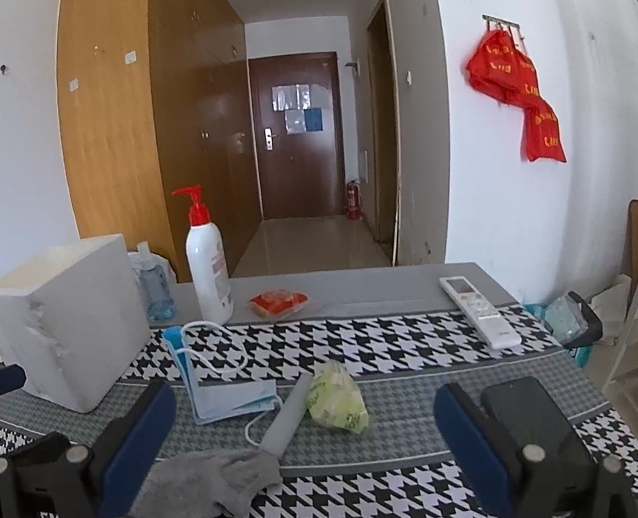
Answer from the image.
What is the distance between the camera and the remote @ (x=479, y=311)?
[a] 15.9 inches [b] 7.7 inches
[a]
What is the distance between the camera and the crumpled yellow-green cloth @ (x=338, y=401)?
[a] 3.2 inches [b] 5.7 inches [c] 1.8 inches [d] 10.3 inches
[d]
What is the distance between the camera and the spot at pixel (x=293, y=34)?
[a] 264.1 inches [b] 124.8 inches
[b]
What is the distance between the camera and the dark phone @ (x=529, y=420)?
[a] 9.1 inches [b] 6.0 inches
[a]
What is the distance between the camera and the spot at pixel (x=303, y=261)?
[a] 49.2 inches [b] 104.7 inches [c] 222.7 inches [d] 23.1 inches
[b]
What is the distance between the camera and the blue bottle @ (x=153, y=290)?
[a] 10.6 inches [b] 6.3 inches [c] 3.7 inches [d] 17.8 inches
[d]
